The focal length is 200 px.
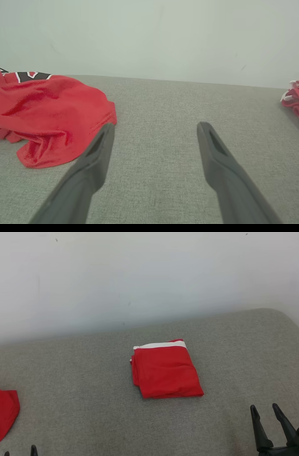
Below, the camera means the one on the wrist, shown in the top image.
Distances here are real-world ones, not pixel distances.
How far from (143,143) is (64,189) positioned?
0.664 feet

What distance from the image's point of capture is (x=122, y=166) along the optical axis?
0.238m

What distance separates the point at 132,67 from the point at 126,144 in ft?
1.432

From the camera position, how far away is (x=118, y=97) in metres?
0.389

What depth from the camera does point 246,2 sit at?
557 millimetres

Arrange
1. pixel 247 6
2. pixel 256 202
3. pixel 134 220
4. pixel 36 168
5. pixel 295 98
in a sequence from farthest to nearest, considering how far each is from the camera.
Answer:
pixel 247 6 > pixel 295 98 > pixel 36 168 > pixel 134 220 > pixel 256 202

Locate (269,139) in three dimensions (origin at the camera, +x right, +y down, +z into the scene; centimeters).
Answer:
(17.3, 4.0, 28.6)

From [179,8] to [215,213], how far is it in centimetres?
54.7

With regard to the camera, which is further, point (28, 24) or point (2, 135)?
point (28, 24)

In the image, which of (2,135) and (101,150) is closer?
(101,150)

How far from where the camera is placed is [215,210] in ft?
0.647

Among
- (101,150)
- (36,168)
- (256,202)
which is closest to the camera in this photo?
(256,202)

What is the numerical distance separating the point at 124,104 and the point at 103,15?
363 millimetres

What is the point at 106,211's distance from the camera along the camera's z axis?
0.639 ft

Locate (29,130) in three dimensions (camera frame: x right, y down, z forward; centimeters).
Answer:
(-14.9, 2.3, 25.2)

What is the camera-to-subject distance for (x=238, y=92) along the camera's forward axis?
43.4 centimetres

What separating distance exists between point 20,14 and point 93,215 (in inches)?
25.68

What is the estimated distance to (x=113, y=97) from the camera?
0.389m

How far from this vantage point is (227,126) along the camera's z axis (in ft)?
1.012

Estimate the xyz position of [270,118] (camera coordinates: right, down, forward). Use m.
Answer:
(0.206, 0.011, 0.337)

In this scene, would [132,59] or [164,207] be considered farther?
[132,59]

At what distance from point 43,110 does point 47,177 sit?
99 mm

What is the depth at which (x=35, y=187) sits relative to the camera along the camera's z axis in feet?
0.701
